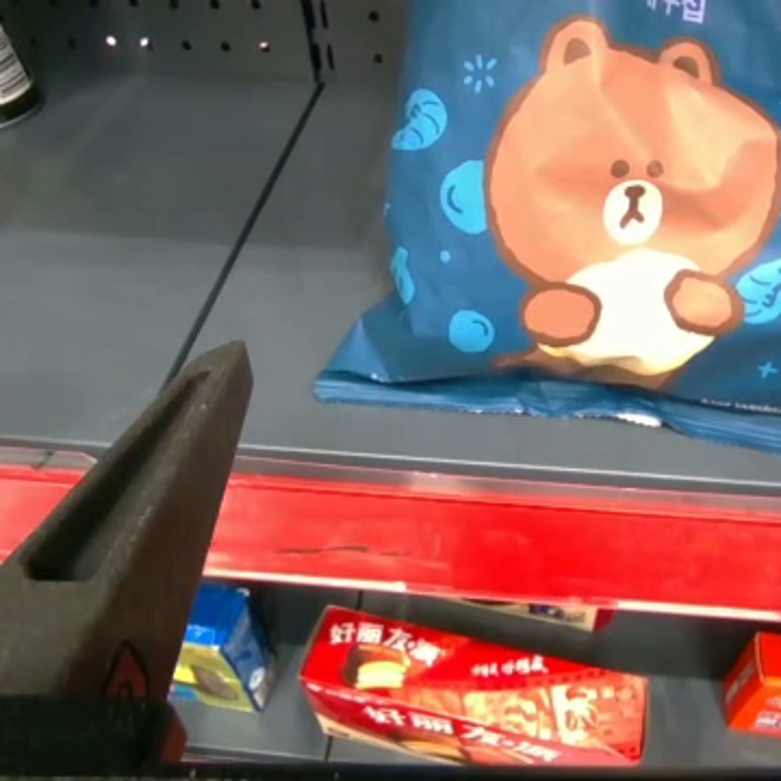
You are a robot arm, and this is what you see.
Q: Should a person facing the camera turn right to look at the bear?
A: no
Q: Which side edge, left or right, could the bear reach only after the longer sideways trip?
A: left
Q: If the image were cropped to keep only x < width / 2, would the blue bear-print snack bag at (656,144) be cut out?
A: yes
